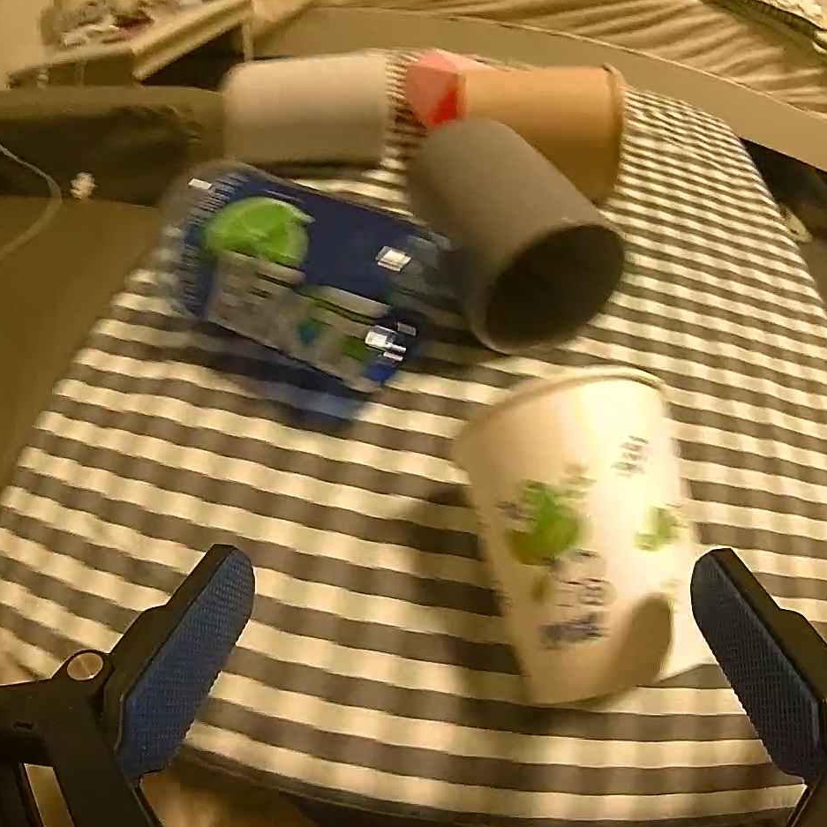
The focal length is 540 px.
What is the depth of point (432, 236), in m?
0.189
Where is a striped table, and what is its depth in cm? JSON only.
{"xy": [333, 501], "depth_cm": 18.6}
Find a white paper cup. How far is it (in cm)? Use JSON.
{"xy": [584, 532], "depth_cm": 12.8}
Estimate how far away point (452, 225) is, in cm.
21.1
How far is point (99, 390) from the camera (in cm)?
19.8
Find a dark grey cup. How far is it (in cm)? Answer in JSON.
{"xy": [522, 240], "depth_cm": 18.6}
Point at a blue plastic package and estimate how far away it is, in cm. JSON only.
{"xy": [306, 280], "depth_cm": 17.0}
